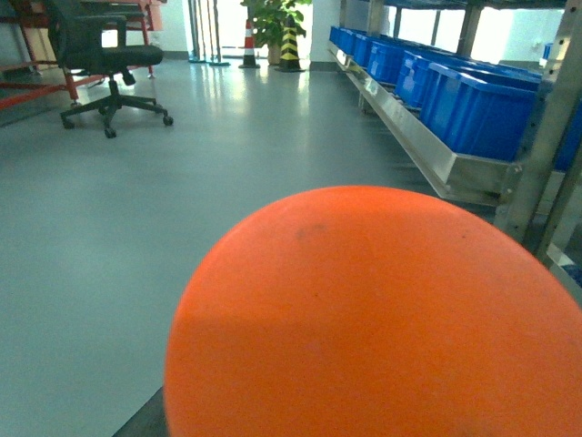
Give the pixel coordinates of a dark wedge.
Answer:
(135,424)

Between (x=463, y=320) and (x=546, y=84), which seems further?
(x=546, y=84)

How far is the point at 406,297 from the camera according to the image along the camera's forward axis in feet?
0.232

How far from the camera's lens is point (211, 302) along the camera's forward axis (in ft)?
0.243

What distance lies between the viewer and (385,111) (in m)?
1.407

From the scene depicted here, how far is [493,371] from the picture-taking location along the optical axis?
0.063 metres

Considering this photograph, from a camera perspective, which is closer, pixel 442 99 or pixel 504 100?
pixel 504 100

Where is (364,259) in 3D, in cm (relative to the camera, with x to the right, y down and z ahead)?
(1.4, 0.7, 7.7)

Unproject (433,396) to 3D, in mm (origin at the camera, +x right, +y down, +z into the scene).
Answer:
(22, 28, 60)

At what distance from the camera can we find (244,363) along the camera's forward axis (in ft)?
0.216

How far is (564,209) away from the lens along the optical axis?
754mm

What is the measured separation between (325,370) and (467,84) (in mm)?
943

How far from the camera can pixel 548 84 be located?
0.690 metres

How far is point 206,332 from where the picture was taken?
0.070 meters

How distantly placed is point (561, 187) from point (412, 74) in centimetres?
73.0

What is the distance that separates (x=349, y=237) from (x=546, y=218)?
0.906 metres

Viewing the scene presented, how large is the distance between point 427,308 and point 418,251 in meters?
0.014

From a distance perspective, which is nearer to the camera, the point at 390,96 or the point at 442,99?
the point at 442,99
